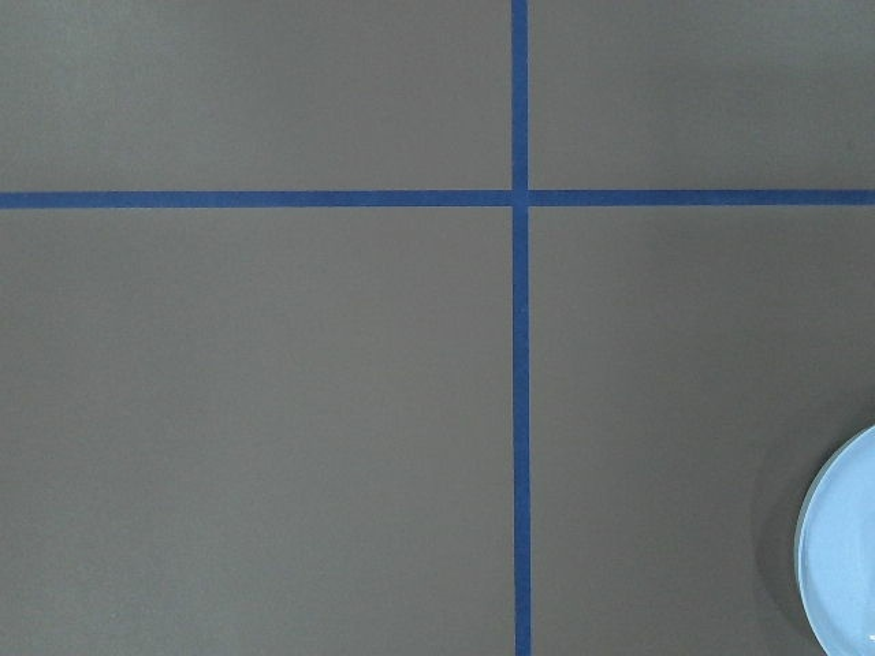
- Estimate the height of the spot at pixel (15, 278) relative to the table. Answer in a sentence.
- Its height is 0.0 centimetres.
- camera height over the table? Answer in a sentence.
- It's 39.6 centimetres up.
